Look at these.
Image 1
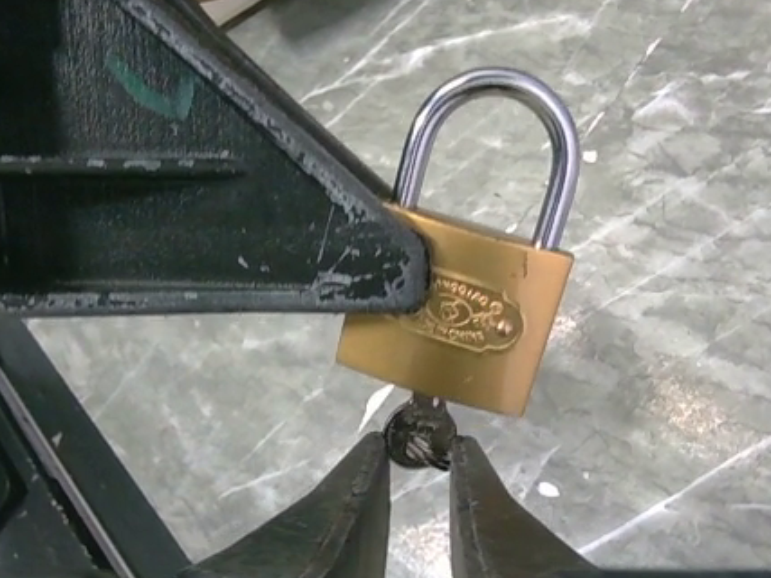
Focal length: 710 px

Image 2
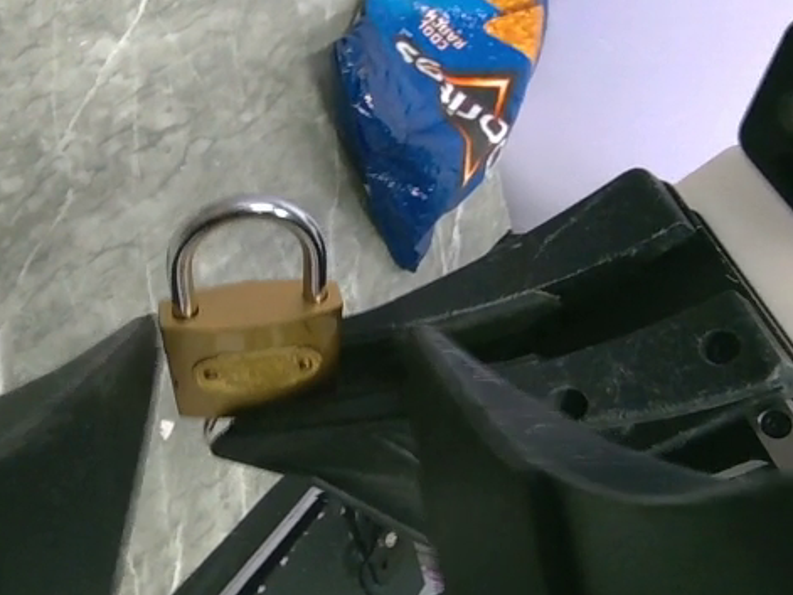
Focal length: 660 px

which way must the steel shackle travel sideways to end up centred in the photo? right
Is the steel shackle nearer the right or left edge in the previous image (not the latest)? right
